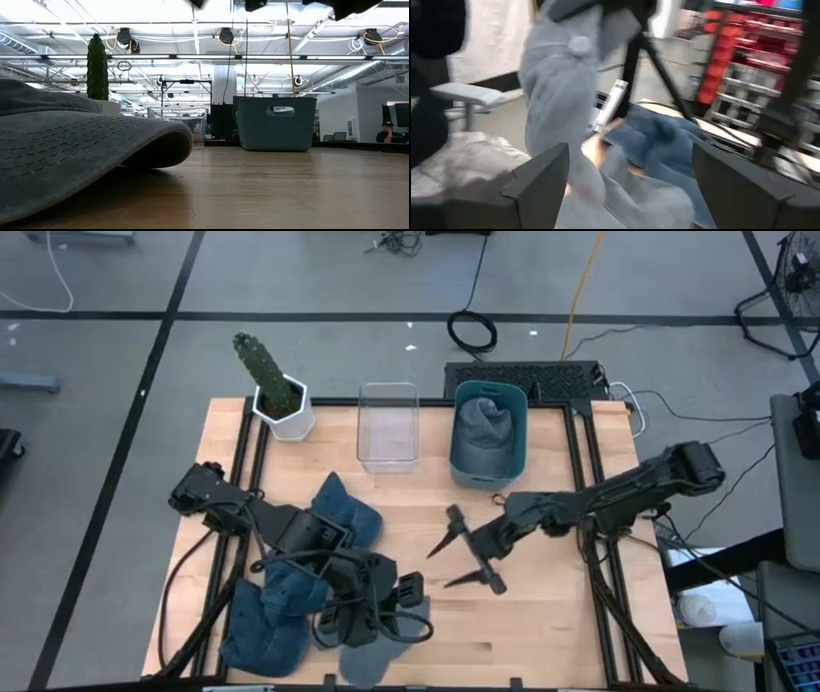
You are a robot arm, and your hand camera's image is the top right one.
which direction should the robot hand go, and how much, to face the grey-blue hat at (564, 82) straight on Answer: Left 0.038 m and up 0.020 m.
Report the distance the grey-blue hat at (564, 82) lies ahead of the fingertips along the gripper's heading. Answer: 0.054 m.
